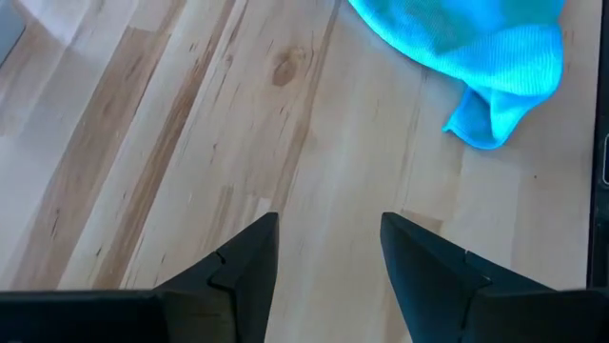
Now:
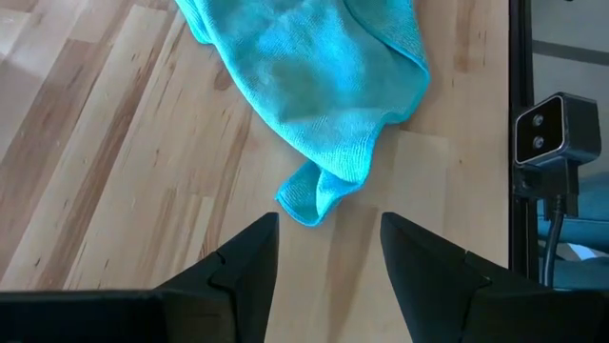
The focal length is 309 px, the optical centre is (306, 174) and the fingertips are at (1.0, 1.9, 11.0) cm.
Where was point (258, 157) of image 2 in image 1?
[317, 158]
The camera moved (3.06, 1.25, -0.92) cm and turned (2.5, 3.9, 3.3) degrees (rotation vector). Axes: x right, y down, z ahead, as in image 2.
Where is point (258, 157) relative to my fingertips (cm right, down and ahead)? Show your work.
Same point in image 1: (317, 158)
Lens distortion: small
Without the rotation = (317, 158) rotated by (-2.5, -3.9, -3.3) degrees = (295, 171)
Shift in x = 295 - 258 = 37 px
Pixels from centre = 295 - 306 = -11 px
Depth = (focal length * move right - pixels from centre * move ahead) / shift = (309 * 3.06 - (-11) * (-0.92)) / 37 = (945.54 - 10.12) / 37 = 935.42 / 37 = 25.3 cm
Right of the camera = (x - centre x) * depth / focal length = (258 - 306) * 25.3 / 309 = -3.9 cm
Down from the camera = (y - centre y) * depth / focal length = (157 - 174) * 25.3 / 309 = -1.4 cm
Offset = (right, down, depth) - fingertips = (-3.9, -1.4, 25.3) - (1.0, 1.9, 11.0) = (-4.9, -3.3, 14.3) cm
Would closing now pinch that exact spot? no
